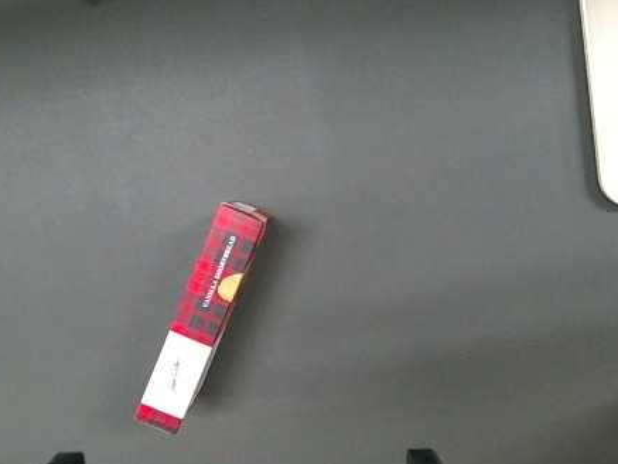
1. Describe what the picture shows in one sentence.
A slim red plaid and white box labelled vanilla shortbread lies on a plain grey surface, with part of a white object at the upper right edge and small dark shapes along the bottom edge.
2. Which has more distance from the camera: the carton seen at column 201, row 316 or the point at column 176, row 208?
I think the point at column 176, row 208.
3. Which of the point at column 323, row 368 and the point at column 188, row 300 is at the greater distance from the camera?
The point at column 323, row 368 is further away.
4. what depth is the point at column 573, row 113 at
I need it in cm.
54.8cm, roughly.
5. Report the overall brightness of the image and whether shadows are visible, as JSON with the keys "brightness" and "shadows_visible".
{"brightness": "dim", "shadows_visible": true}
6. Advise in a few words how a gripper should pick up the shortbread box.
Grip gently across its narrow width.
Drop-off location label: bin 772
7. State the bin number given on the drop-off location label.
The drop-off location is bin 772.
